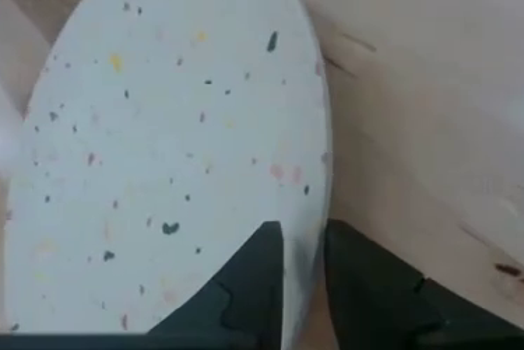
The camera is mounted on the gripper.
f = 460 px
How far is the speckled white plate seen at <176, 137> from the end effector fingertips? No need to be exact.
0.08 m.
